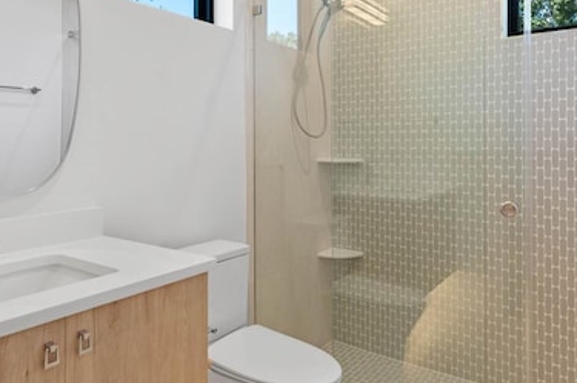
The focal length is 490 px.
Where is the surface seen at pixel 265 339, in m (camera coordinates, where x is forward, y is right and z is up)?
(1.86, -0.09, -0.54)

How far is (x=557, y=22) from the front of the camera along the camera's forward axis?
7.57 ft

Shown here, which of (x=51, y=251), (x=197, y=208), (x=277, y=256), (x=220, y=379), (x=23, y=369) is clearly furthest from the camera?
(x=277, y=256)

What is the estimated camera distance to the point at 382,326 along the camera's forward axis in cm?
228

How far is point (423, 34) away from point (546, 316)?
1.40 metres

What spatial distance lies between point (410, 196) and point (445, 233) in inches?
8.0

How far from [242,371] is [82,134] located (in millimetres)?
908

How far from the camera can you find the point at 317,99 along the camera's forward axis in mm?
2283

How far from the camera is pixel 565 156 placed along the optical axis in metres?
2.30

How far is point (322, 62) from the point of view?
226 centimetres

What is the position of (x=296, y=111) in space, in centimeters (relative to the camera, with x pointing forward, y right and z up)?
(229, 3, 38)

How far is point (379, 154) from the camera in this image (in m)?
2.20

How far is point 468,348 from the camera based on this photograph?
6.87ft

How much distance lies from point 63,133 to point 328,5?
1338 millimetres

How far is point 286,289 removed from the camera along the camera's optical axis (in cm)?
240

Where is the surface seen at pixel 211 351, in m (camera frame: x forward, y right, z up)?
(1.70, -0.27, -0.54)

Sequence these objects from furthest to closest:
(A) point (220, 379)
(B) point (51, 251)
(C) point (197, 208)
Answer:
(C) point (197, 208)
(A) point (220, 379)
(B) point (51, 251)

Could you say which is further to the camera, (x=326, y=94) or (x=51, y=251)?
(x=326, y=94)

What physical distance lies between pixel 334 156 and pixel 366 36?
560 mm

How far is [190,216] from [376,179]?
0.84 meters

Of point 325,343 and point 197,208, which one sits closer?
point 197,208

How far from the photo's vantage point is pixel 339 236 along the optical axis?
7.70 ft
